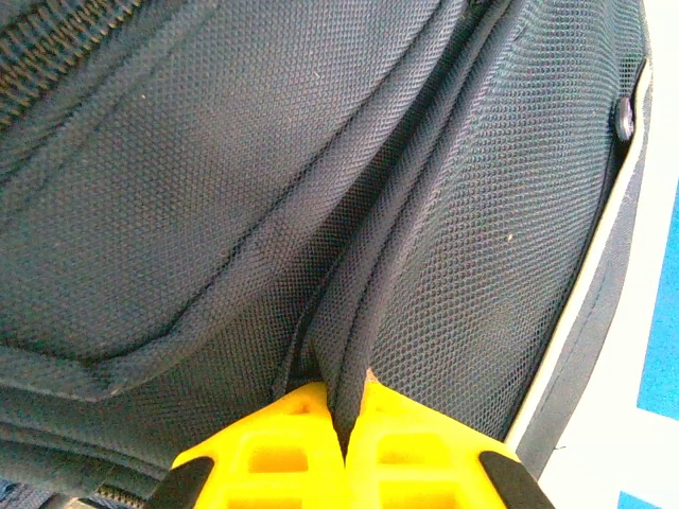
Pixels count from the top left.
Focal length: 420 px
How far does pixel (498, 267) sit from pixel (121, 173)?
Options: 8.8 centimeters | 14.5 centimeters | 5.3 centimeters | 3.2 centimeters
8.8 centimeters
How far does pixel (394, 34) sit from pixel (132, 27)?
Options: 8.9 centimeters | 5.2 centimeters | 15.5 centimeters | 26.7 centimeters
5.2 centimeters
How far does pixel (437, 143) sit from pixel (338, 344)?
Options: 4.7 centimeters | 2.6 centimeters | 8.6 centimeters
4.7 centimeters
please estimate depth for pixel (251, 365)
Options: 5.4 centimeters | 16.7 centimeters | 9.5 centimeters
9.5 centimeters
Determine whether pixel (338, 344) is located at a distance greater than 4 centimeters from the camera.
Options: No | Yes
Yes
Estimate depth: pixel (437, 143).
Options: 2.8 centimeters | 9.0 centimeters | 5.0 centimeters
9.0 centimeters
